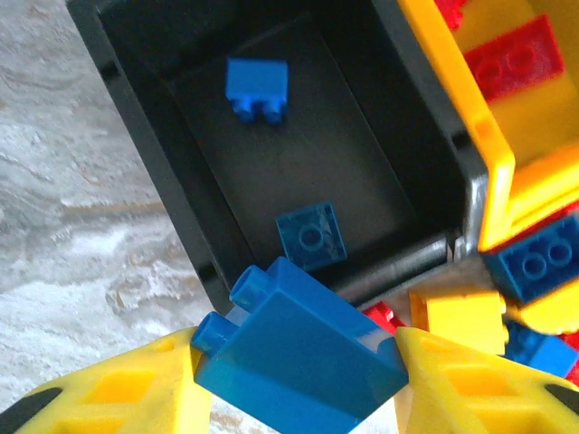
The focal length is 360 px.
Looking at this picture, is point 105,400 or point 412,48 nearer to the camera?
point 105,400

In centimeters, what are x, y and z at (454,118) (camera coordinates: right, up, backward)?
(6.3, 3.9, -13.8)

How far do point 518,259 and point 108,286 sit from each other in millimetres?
242

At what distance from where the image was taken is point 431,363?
70mm

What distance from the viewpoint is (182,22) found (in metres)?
0.17

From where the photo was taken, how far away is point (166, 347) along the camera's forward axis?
80 millimetres

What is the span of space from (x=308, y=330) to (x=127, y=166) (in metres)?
0.19

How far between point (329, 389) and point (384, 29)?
0.13 meters

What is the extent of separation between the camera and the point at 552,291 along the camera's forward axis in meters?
0.19

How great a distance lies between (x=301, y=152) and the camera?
21.5 centimetres

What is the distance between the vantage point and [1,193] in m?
0.22

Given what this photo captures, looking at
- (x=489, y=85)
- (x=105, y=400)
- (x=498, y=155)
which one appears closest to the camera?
(x=105, y=400)

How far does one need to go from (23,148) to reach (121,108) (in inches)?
5.04

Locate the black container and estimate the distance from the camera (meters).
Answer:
(363, 154), 0.215 meters

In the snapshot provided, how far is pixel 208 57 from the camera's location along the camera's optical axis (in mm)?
210

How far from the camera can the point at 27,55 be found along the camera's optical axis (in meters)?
0.22

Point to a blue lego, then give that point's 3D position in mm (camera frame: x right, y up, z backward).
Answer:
[304, 340], at (2, -27, -78)

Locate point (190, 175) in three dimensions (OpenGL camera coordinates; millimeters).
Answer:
(-48, 19, -163)

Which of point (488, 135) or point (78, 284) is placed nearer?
point (488, 135)
